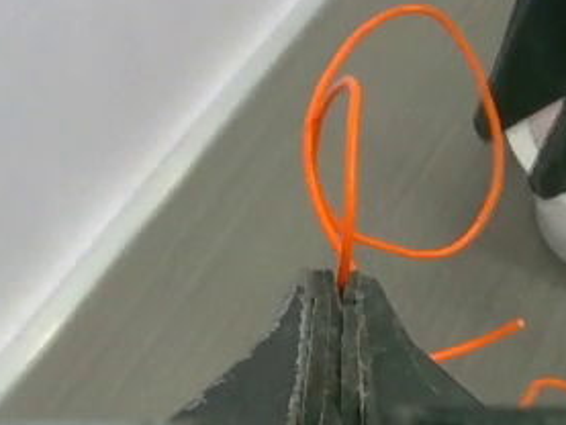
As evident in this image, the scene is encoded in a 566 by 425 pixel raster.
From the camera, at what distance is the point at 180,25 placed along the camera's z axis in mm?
740

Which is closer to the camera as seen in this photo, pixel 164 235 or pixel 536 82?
pixel 536 82

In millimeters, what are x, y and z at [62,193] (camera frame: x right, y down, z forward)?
(-188, -17, 706)

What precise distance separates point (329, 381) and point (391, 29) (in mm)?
752

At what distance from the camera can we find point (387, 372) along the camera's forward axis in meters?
0.093

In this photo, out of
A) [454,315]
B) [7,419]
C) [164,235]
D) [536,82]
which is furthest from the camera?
[164,235]

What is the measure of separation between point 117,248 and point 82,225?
0.121 feet

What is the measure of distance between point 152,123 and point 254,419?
0.701 m

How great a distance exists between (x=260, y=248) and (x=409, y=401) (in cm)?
62.7

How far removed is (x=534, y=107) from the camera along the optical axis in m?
0.369

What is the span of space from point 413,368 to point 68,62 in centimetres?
60.2

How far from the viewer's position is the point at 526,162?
52.6 centimetres

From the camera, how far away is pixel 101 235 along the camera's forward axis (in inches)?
29.82

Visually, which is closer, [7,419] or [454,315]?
[454,315]

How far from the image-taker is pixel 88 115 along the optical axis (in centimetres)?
69.5

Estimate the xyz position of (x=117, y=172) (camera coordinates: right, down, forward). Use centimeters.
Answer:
(-15.1, -3.7, 75.3)

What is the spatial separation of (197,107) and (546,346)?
0.406m

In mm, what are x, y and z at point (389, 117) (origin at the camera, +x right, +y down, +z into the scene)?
(101, -90, 752)

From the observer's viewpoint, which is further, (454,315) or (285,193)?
(285,193)

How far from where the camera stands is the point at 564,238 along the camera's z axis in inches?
23.20

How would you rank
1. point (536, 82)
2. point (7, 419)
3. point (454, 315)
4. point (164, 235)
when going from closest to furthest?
1. point (536, 82)
2. point (454, 315)
3. point (7, 419)
4. point (164, 235)

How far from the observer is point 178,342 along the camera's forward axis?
0.682 m

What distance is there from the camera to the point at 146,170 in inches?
30.69
